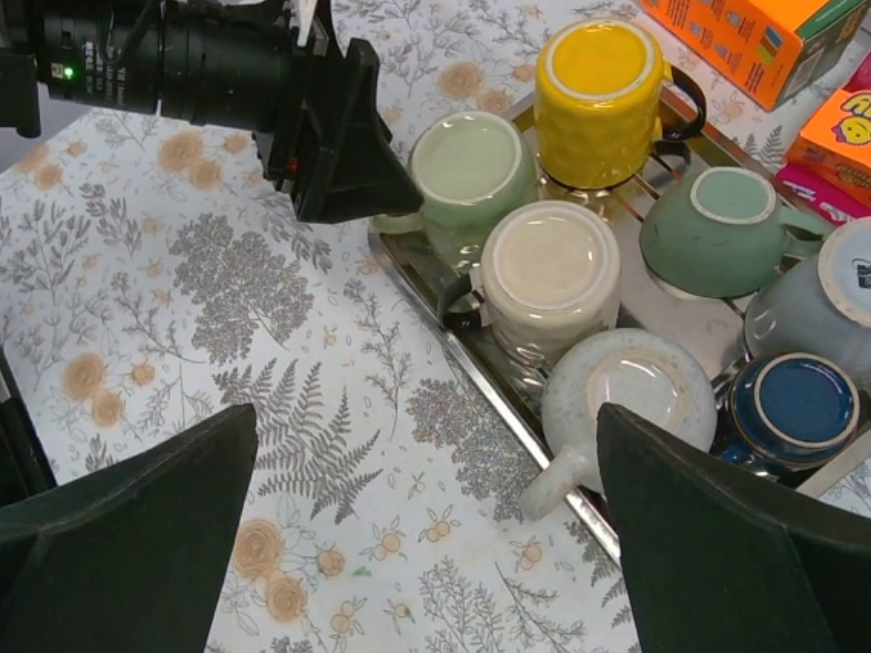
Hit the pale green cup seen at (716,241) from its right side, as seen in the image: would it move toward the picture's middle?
yes

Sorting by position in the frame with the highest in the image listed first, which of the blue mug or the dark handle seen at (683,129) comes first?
the dark handle

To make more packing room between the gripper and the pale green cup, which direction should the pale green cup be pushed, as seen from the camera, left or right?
right

